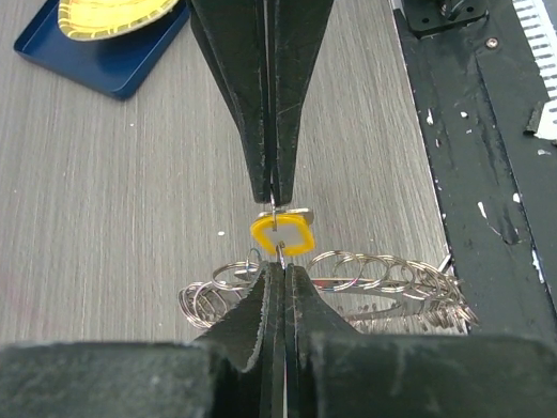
what's the real distance the surface at (225, 240) to the surface at (185, 326) 8.2 cm
am i right that the surface at (415, 9) is further from camera than the surface at (462, 203) Yes
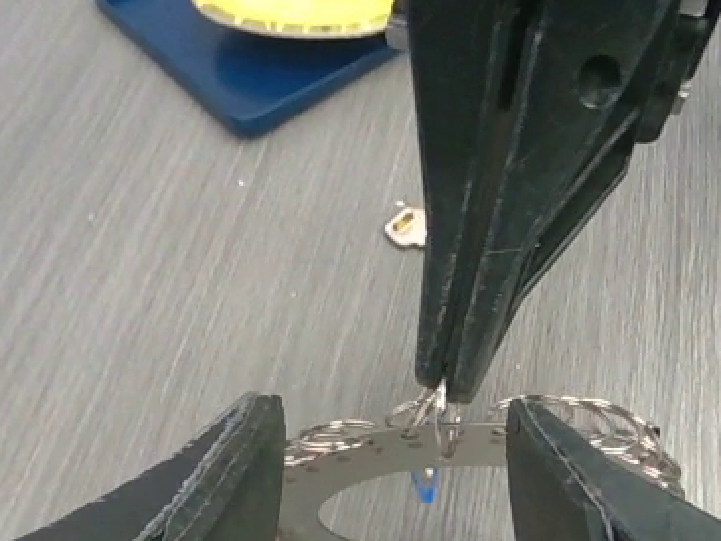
what's the real distance the surface at (656, 427) to the surface at (151, 162) 33.4 cm
am i right that the surface at (409, 30) is further from camera than the surface at (656, 427) No
